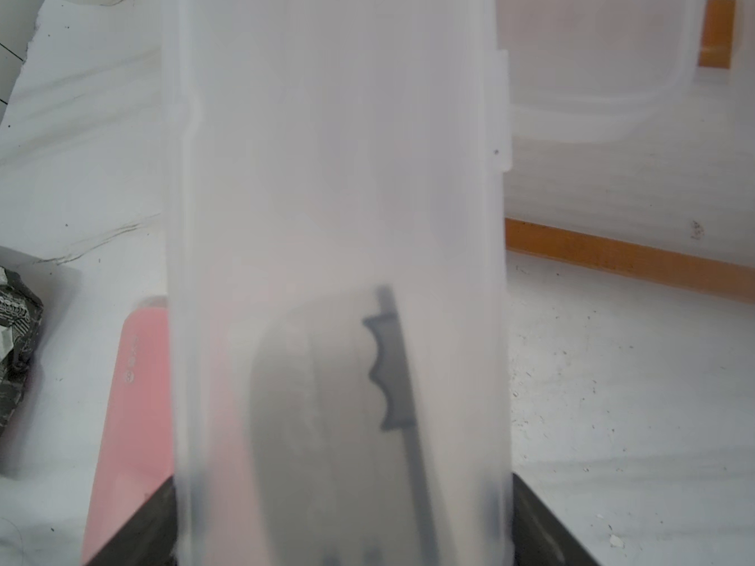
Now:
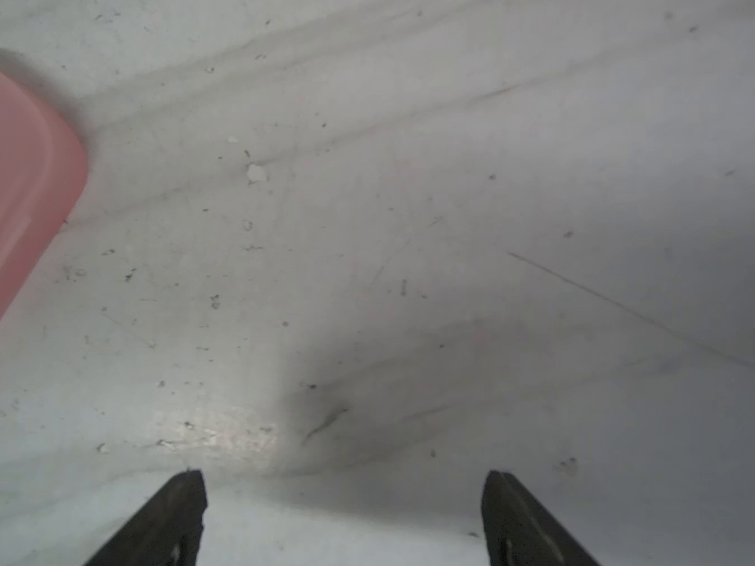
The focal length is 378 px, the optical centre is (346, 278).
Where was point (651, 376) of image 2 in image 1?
out of view
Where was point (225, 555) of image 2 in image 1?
out of view
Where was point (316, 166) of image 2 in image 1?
[651, 552]
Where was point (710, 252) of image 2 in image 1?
out of view
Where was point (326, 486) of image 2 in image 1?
out of view
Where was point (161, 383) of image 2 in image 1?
out of view
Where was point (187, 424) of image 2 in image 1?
out of view
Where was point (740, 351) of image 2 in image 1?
out of view
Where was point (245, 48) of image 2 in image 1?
[604, 467]
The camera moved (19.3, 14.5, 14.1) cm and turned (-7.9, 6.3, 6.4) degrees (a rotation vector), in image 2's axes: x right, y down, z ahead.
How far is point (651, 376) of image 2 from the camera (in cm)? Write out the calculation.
In image 1: out of view, so can't triangulate
Estimated depth ~ 12.8 cm
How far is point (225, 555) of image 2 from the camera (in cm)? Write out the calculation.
In image 1: out of view, so can't triangulate
Estimated depth ~ 13.9 cm
